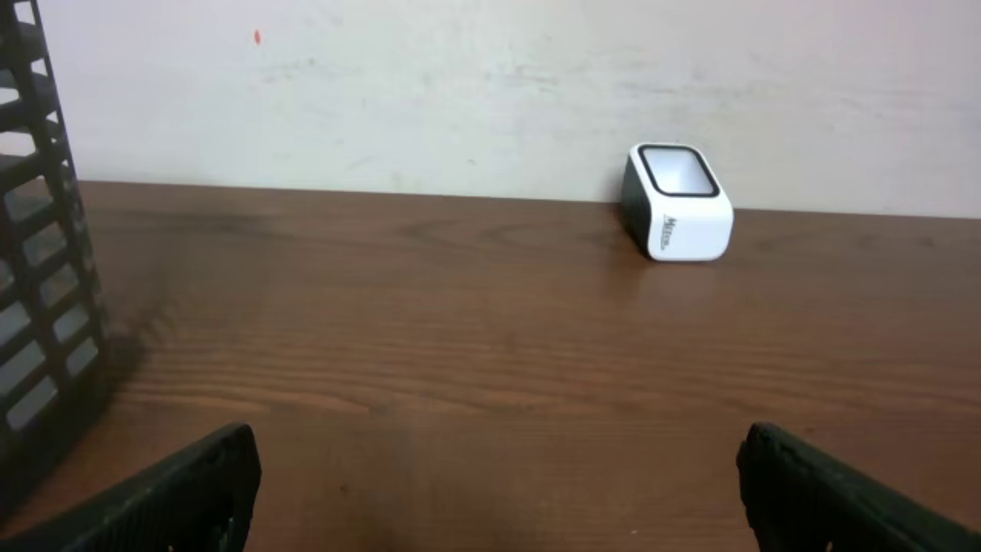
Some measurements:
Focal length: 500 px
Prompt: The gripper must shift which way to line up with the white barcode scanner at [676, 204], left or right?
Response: From what I can see, right.

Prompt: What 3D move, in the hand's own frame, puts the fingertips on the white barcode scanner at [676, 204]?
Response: It's 17.6 cm right, 7.7 cm down and 39.3 cm forward.

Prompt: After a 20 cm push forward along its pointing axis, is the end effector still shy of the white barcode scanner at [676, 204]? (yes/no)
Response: yes

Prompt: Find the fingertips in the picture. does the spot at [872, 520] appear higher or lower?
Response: In the picture, the spot at [872, 520] appears lower than the fingertips.

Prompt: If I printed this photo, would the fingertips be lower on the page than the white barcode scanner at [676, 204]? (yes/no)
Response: Yes.

